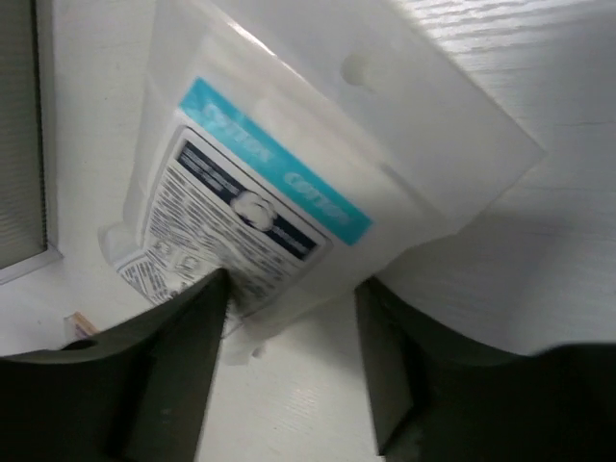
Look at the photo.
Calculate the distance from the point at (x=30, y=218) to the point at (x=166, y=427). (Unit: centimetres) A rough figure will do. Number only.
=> 25
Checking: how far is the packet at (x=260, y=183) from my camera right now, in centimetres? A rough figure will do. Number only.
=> 11
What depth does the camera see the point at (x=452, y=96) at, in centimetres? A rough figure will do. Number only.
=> 11
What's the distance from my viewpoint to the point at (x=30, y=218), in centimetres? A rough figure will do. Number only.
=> 26
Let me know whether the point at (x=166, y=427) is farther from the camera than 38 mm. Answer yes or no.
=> yes
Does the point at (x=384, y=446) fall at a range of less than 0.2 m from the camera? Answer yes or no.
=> yes
